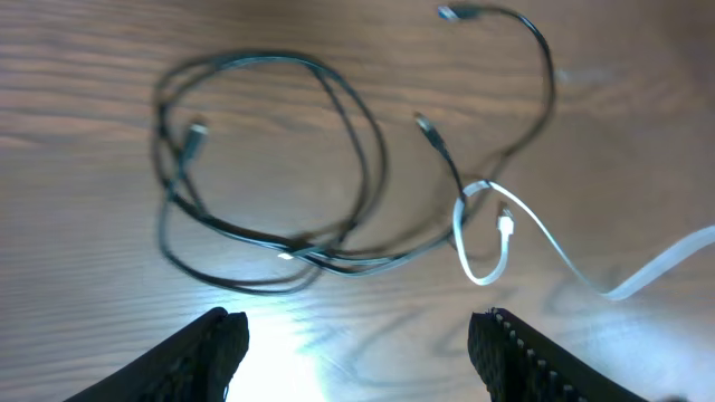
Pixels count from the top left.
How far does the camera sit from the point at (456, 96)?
36.0 cm.
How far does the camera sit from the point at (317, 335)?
32.6 cm.
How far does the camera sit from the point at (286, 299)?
31.6 cm.
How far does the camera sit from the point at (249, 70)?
29.7 cm.
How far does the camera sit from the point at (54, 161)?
25.8 cm.
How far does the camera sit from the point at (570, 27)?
40.1 cm.
